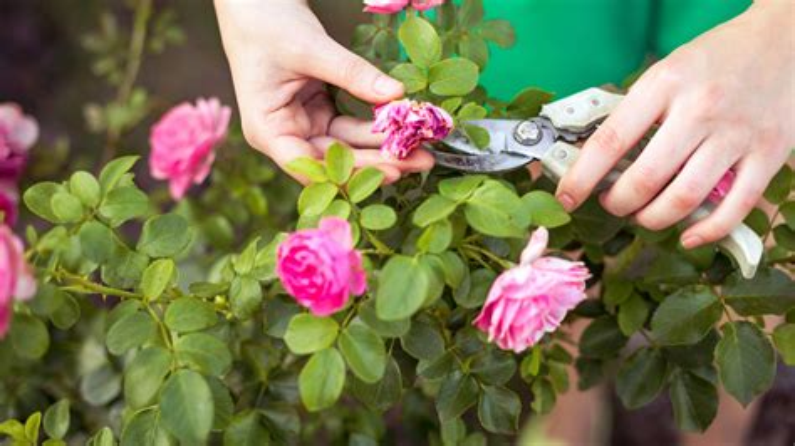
Query: What's larger, the white shear handle at (730, 243) or the pruning shears at (566, 153)?
Options: the pruning shears | the white shear handle
Result: the pruning shears
Query: In the real world, how long is the pink rose bloom at (532, 297)?
Options: 5 in | 2 in
Result: 2 in
Query: Would you mind estimating how wide the pruning shears at (566, 153) is?
Result: 2 in.
Query: i need the depth for the pruning shears at (566, 153)
Options: 70 in | 142 in | 34 in
Result: 34 in
Query: Find the depth of the curved metal blade at (480, 161).
Options: 35 in | 24 in
Result: 35 in
